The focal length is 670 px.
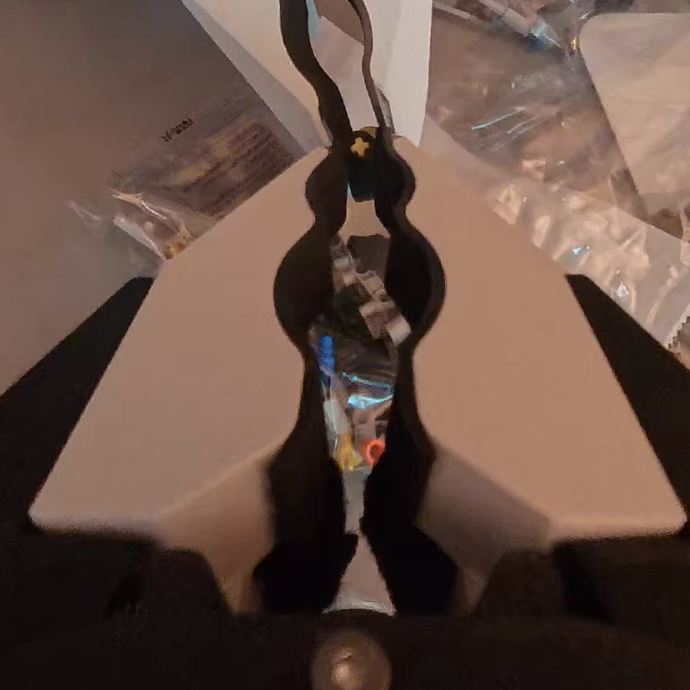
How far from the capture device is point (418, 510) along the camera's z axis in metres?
0.083

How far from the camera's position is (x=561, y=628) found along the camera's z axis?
0.057 meters

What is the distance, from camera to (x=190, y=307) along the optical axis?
8.9cm

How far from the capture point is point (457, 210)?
10.5 centimetres

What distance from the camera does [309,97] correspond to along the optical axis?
144 mm

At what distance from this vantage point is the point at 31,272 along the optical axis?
0.258 meters

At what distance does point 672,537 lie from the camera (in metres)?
0.067

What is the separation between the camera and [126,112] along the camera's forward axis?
0.285 metres
